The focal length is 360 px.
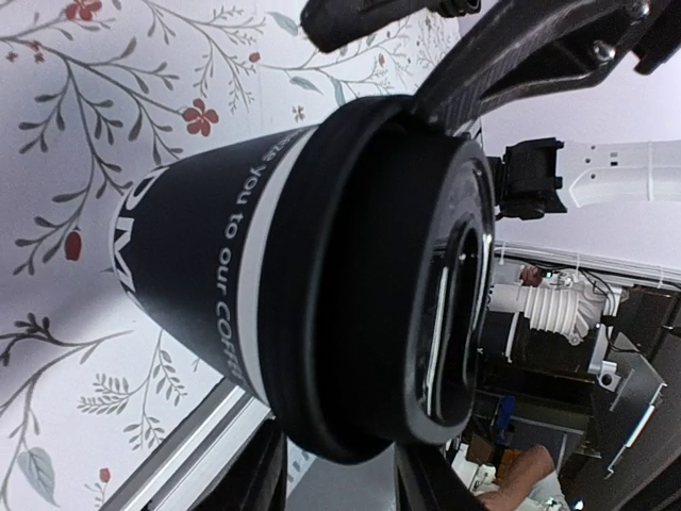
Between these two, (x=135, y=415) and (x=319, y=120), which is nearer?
(x=135, y=415)

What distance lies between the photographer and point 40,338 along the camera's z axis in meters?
0.098

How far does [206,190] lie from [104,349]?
9.8 centimetres

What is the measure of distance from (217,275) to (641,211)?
71.4 cm

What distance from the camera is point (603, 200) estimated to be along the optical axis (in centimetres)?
30.1

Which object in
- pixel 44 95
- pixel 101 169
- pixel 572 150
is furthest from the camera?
pixel 572 150

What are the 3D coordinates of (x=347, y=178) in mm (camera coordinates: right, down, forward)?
(1, -11, 54)

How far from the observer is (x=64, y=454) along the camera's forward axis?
0.341 feet

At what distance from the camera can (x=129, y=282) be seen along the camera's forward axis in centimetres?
10.3

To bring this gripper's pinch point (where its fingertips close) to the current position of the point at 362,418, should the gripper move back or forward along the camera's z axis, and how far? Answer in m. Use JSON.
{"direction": "back", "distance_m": 0.037}

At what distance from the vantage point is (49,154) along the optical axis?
9.5 cm

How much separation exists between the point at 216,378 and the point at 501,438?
3.425 meters

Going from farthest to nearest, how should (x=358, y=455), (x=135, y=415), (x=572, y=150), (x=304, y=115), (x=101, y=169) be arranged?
(x=572, y=150) > (x=304, y=115) > (x=135, y=415) > (x=101, y=169) > (x=358, y=455)

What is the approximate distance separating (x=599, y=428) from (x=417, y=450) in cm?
77.5

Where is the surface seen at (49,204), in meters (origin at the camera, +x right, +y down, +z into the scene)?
(-0.100, -0.016, 0.098)

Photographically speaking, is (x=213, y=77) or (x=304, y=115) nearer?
(x=213, y=77)

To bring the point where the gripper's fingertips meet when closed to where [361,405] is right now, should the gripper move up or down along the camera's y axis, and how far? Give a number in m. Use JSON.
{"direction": "up", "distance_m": 0.027}

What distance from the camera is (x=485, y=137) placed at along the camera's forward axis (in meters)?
0.601

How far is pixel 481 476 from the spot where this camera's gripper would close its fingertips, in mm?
904

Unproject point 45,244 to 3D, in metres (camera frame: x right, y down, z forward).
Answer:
(-0.102, -0.002, 0.098)

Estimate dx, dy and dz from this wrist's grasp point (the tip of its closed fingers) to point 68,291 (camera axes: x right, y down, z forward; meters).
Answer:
(-0.099, -0.037, 0.014)

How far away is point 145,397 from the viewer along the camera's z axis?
0.139 meters

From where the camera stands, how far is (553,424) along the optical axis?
2.899 m

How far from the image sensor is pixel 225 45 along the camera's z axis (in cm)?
14.7

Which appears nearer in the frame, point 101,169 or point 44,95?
point 44,95

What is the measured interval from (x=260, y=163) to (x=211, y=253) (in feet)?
0.063

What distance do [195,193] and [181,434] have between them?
0.466ft
